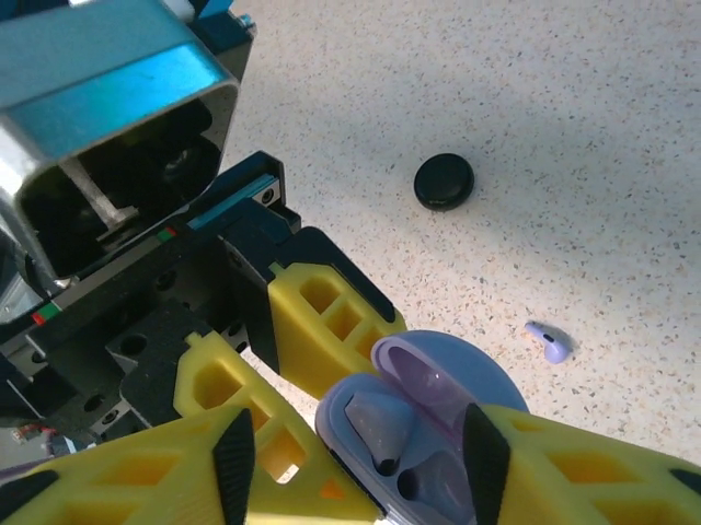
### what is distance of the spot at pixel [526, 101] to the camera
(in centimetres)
It's about 34.8 centimetres away.

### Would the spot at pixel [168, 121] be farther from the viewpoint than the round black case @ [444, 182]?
no

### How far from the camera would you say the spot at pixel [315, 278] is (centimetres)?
Depth: 12.6 centimetres.

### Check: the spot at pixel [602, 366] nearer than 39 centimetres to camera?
yes

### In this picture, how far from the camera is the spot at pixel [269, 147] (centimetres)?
I'd say 47.7 centimetres.

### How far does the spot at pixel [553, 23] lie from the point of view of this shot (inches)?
Maybe 14.0 inches.

